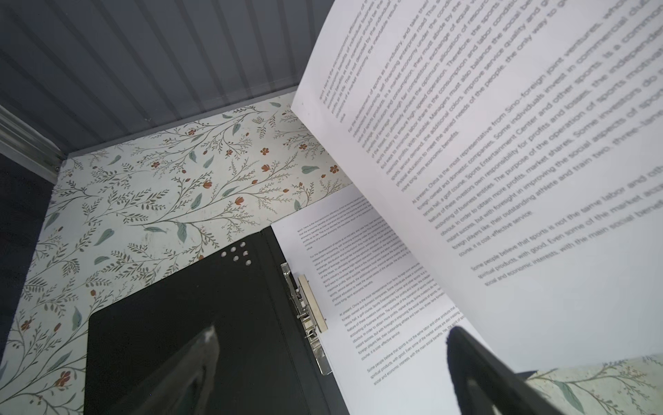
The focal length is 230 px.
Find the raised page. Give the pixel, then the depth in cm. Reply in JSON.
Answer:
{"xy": [502, 162], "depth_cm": 13.2}

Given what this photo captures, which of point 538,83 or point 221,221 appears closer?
point 538,83

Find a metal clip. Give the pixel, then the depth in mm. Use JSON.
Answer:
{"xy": [308, 312], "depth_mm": 294}

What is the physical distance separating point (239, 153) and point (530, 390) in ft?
1.56

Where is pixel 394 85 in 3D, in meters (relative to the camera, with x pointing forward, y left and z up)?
(0.163, -0.044, 0.080)

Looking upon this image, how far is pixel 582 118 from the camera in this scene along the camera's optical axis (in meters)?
0.11

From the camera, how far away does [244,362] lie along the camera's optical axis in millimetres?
280

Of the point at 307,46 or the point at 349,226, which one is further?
the point at 307,46

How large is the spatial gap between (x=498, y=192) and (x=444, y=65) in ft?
0.26

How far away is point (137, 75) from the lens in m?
0.45

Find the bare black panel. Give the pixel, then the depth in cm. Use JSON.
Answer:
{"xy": [180, 305], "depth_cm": 31.7}

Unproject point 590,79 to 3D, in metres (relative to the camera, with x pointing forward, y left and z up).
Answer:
(0.104, -0.116, 0.053)

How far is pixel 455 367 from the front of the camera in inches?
3.55

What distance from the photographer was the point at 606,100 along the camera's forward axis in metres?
0.10

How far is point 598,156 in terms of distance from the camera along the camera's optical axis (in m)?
0.11

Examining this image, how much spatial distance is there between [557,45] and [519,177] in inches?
2.30

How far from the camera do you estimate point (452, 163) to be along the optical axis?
147 millimetres

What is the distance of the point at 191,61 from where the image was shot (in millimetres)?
466

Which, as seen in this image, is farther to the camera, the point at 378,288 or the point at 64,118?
the point at 64,118

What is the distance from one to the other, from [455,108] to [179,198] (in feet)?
1.43
